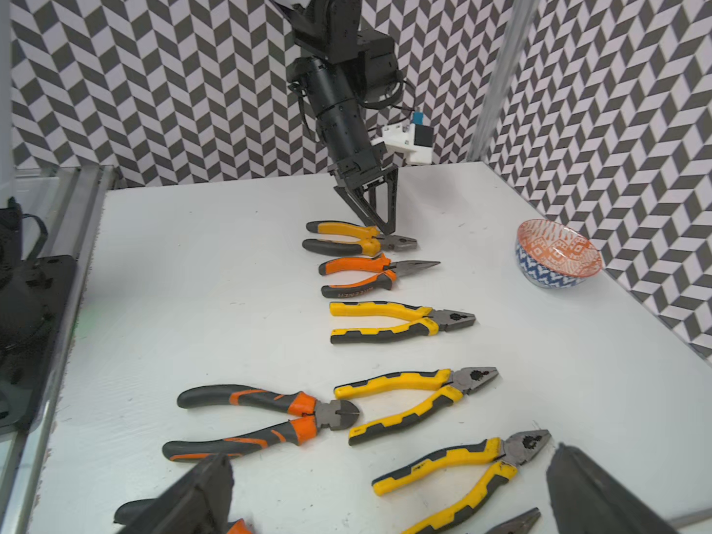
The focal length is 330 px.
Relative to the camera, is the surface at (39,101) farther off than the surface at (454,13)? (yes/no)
no
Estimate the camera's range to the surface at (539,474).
11 inches
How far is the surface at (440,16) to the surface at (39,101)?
24 inches
